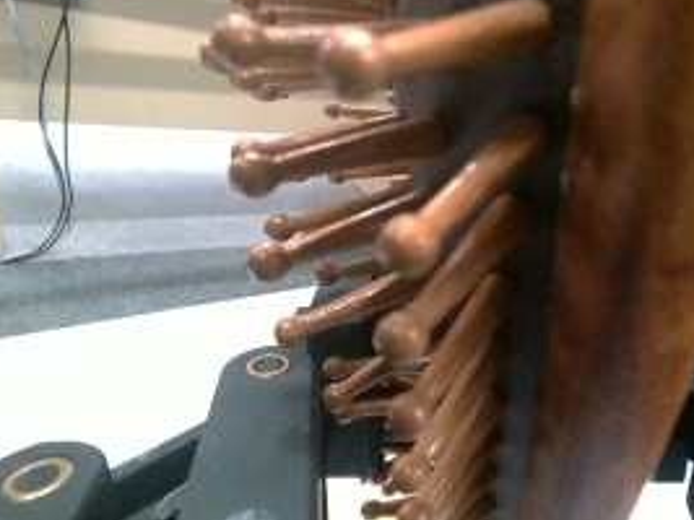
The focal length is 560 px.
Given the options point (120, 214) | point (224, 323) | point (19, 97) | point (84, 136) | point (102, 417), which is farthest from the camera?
point (120, 214)

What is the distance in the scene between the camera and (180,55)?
1.338m

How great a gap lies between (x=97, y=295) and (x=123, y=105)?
0.435m

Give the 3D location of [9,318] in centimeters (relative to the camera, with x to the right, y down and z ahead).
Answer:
(-69.3, 12.2, 126.0)

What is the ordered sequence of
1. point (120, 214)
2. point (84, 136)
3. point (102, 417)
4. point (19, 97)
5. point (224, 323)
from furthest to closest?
point (120, 214) → point (84, 136) → point (19, 97) → point (224, 323) → point (102, 417)

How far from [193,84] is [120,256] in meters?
0.471

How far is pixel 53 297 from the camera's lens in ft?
4.387

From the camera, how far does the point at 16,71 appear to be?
1228mm

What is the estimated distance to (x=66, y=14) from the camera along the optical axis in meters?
1.198

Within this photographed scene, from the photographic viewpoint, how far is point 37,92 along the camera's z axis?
1263 mm

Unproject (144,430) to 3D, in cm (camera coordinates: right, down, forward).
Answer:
(-9.4, 8.0, 27.6)

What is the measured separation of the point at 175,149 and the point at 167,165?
2.15 inches

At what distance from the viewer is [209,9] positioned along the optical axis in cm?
130.9

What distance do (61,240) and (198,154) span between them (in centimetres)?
41.4

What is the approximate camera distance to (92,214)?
1.614 metres

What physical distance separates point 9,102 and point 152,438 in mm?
1223

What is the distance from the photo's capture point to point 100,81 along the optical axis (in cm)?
129.4

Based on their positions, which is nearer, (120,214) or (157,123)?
(157,123)

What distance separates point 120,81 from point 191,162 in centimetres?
37.8

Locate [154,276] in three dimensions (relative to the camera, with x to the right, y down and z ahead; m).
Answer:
(-0.468, 0.043, 1.465)

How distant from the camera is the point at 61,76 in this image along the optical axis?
1258mm

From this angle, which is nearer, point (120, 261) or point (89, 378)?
point (89, 378)

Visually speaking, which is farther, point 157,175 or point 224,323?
point 157,175
